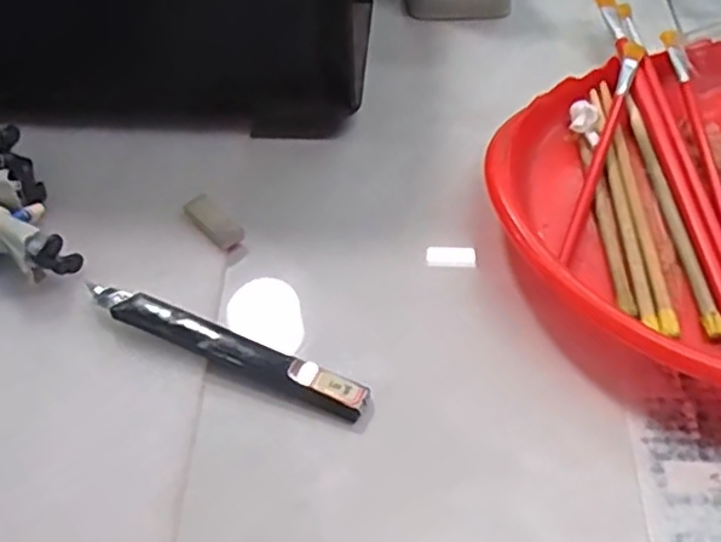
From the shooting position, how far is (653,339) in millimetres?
307

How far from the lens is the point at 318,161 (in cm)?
40.2

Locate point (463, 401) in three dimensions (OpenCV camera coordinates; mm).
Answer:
(45, 56, 317)

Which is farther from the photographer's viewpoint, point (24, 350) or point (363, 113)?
point (363, 113)

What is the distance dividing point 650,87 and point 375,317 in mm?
213

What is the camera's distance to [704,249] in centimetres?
34.9

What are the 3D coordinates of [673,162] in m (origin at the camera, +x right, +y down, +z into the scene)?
(0.164, -0.057, 0.383)

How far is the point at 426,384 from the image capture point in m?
0.321

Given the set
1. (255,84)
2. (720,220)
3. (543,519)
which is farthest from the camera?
(255,84)

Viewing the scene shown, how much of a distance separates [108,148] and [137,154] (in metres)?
0.021

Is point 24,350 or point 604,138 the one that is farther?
point 604,138

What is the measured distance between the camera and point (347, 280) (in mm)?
356

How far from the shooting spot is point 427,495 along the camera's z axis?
0.951 ft

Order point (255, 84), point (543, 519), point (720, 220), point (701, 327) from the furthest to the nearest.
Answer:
point (255, 84), point (720, 220), point (701, 327), point (543, 519)

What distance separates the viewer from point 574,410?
310 mm

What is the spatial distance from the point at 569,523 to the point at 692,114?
0.249 m

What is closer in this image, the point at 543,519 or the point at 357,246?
the point at 543,519

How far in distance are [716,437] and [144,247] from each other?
0.274 m

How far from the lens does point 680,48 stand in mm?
433

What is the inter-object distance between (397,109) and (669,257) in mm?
179

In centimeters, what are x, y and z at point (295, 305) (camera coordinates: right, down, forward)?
(-3.1, 1.6, 34.4)

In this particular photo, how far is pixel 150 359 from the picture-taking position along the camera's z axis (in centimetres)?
32.2

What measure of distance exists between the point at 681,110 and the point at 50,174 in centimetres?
35.4
